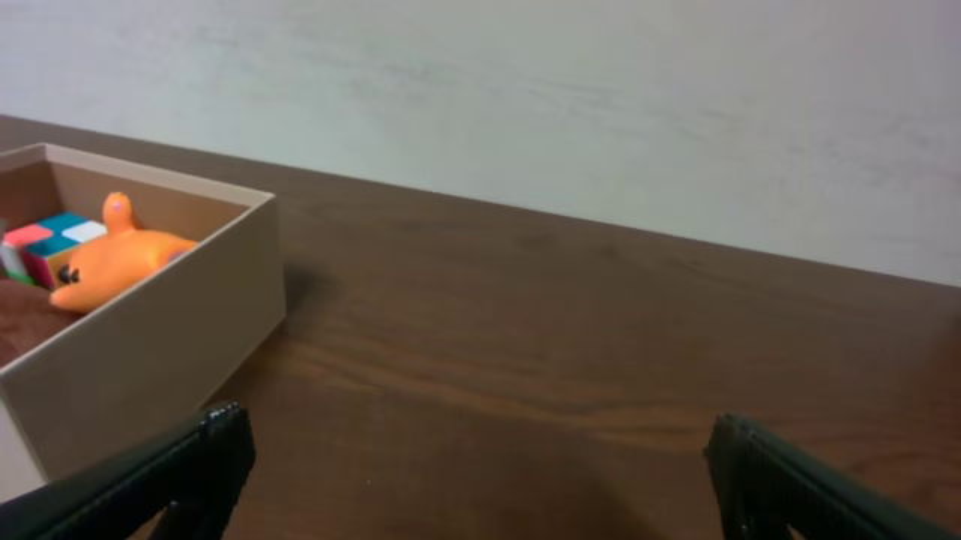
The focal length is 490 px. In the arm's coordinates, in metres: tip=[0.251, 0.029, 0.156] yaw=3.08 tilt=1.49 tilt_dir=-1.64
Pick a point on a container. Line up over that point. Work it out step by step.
Container: pixel (165, 338)
Going straight down, the gripper lands: below the image
Offset right in the image ≈ -0.157 m
Offset up in the image ≈ 0.138 m
Image right, in the arm's axes = (cos(yaw), sin(yaw)) = (cos(3.08), sin(3.08)) = (-0.998, 0.062)
Image up, in the arm's axes = (-sin(yaw), cos(yaw)) = (-0.062, -0.998)
Move = offset right * image right + offset up * image up = -0.157 * (-0.998, 0.062) + 0.138 * (-0.062, -0.998) = (0.148, -0.147) m
Target = tip + move = (0.251, 0.029) + (0.148, -0.147) = (0.399, -0.118) m
Distance to move = sqrt(0.148^2 + (-0.147)^2) = 0.209 m
Lined up before the move (within 0.02 m)? 0.209 >= 0.02, so no
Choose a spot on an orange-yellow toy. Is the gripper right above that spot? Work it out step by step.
Orange-yellow toy: pixel (129, 261)
Going straight down, the gripper lands: below the image
Offset right in the image ≈ -0.187 m
Offset up in the image ≈ 0.166 m
Image right, in the arm's axes = (cos(yaw), sin(yaw)) = (cos(3.08), sin(3.08)) = (-0.998, 0.062)
Image up, in the arm's axes = (-sin(yaw), cos(yaw)) = (-0.062, -0.998)
Move = offset right * image right + offset up * image up = -0.187 * (-0.998, 0.062) + 0.166 * (-0.062, -0.998) = (0.176, -0.177) m
Target = tip + move = (0.251, 0.029) + (0.176, -0.177) = (0.427, -0.148) m
Distance to move = sqrt(0.176^2 + (-0.177)^2) = 0.250 m
Lined up (within 0.02 m)? 0.250 >= 0.02, so no
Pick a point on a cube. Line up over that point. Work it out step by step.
Cube: pixel (44, 239)
Going straight down, the gripper lands: below the image
Offset right in the image ≈ -0.294 m
Offset up in the image ≈ 0.234 m
Image right, in the arm's axes = (cos(yaw), sin(yaw)) = (cos(3.08), sin(3.08)) = (-0.998, 0.062)
Image up, in the arm's axes = (-sin(yaw), cos(yaw)) = (-0.062, -0.998)
Move = offset right * image right + offset up * image up = -0.294 * (-0.998, 0.062) + 0.234 * (-0.062, -0.998) = (0.279, -0.252) m
Target = tip + move = (0.251, 0.029) + (0.279, -0.252) = (0.530, -0.223) m
Distance to move = sqrt(0.279^2 + (-0.252)^2) = 0.376 m
Lined up before the move (within 0.02 m)? 0.376 >= 0.02, so no
